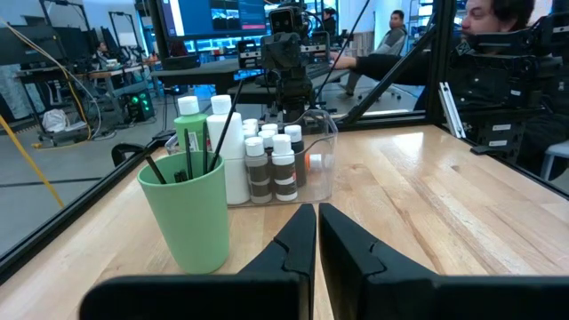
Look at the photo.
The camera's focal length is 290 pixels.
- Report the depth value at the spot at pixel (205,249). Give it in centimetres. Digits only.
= 31.2
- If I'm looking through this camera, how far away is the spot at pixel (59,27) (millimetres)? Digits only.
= 3511
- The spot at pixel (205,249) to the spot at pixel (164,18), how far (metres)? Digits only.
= 1.074
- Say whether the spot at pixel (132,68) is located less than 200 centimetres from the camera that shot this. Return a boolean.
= false
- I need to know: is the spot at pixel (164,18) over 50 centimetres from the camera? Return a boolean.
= true
